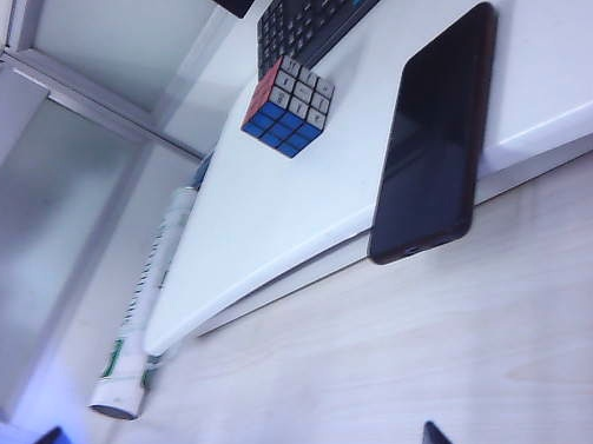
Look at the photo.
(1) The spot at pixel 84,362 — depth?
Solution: 86.6 centimeters.
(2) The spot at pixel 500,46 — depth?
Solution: 29.5 centimeters.
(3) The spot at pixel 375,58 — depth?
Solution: 45.0 centimeters.
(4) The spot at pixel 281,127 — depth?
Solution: 48.1 centimeters.
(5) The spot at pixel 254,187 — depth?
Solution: 59.4 centimeters.
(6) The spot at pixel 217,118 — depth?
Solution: 101.1 centimeters.
